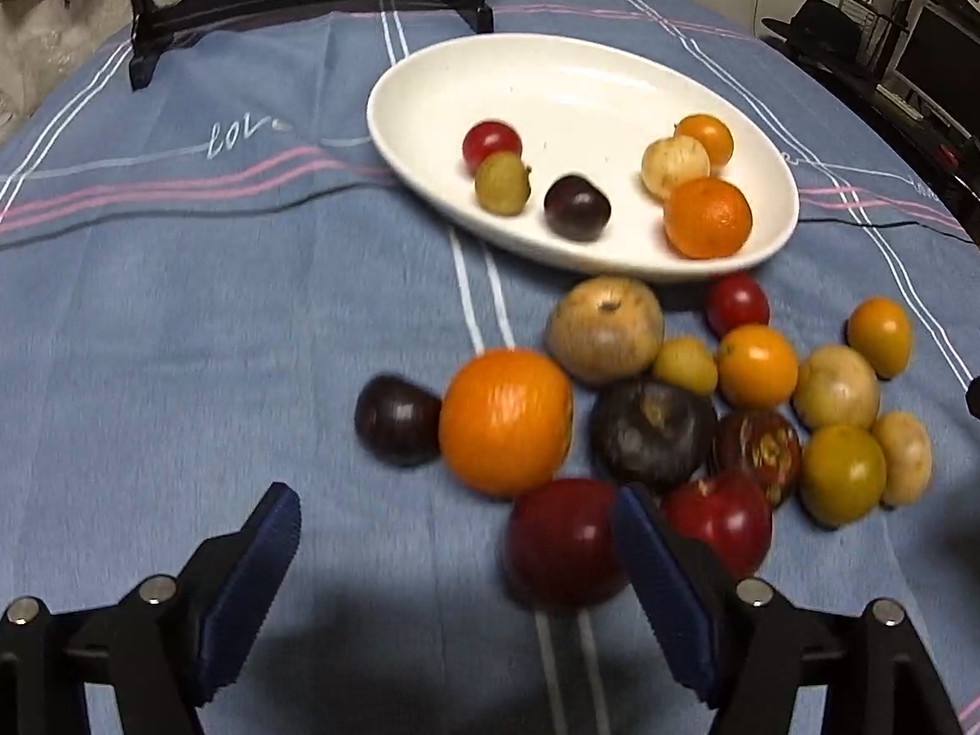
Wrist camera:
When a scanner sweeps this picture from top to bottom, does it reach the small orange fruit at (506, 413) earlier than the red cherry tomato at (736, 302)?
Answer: No
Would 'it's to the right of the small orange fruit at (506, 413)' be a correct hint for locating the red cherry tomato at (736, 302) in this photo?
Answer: Yes
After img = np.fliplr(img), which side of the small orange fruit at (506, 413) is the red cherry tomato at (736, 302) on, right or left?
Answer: Left
